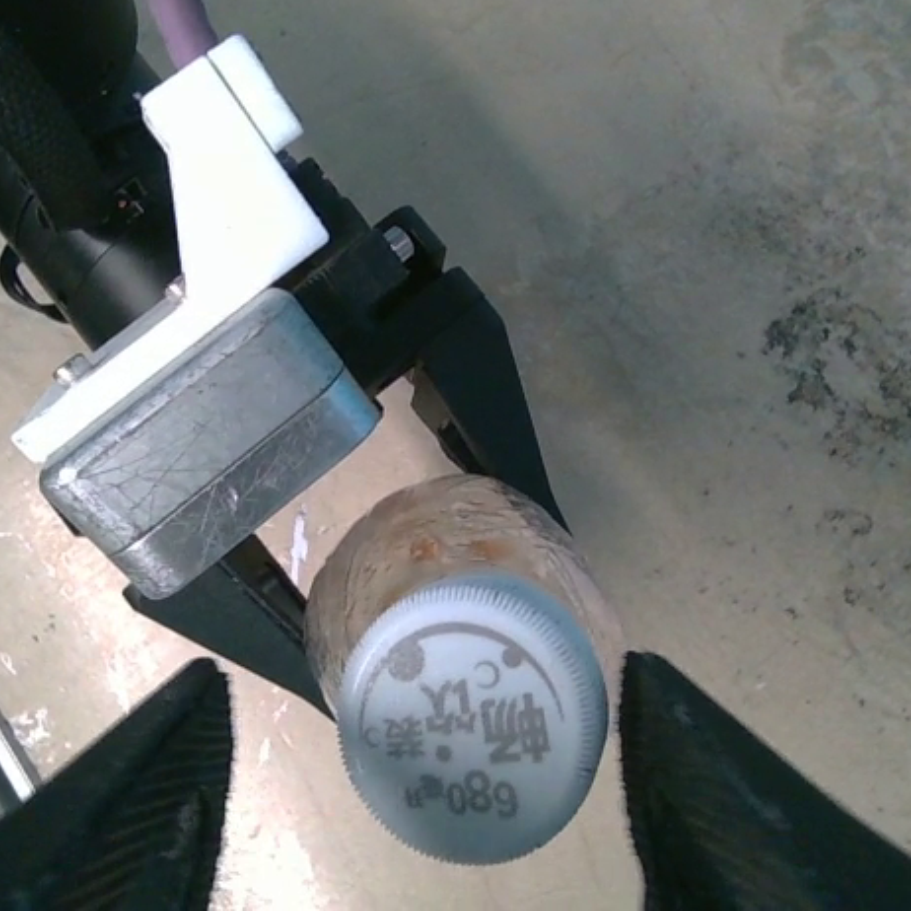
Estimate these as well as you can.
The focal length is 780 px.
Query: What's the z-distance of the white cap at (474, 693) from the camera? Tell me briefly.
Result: 90 millimeters from the camera.
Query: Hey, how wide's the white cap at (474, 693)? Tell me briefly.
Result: 32 millimeters or so.
